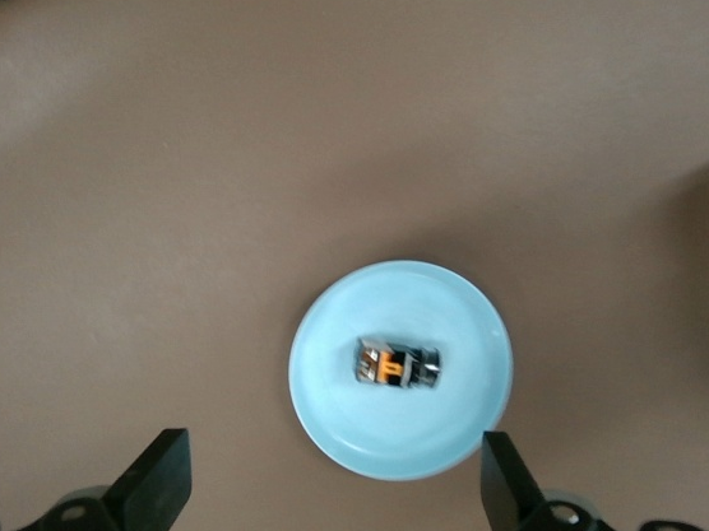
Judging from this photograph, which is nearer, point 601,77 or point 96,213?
point 96,213

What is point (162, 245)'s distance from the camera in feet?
1.325

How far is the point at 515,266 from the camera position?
0.431m

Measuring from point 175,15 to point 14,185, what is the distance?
7.21 inches

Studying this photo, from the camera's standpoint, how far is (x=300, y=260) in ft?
1.359

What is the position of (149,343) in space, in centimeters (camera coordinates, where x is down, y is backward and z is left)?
(6.4, -40.9, 16.8)

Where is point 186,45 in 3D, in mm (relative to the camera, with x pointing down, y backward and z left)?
(-174, -394, 132)

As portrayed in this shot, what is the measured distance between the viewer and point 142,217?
15.78 inches

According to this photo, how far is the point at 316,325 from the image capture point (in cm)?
41.0

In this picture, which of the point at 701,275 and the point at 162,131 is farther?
the point at 701,275

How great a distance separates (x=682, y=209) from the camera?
1.441ft

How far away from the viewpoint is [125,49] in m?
0.391

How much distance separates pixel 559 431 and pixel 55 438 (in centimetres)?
43.6

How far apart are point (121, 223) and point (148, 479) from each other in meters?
0.320

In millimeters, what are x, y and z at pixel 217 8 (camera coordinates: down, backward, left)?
(-204, -394, 108)

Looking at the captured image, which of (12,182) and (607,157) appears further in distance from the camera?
(607,157)

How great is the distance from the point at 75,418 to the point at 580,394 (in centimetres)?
43.9

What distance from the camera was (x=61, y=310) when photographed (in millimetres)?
401

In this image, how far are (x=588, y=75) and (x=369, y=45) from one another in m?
0.192

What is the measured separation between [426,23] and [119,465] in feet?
1.474

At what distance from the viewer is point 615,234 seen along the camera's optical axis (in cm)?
43.6
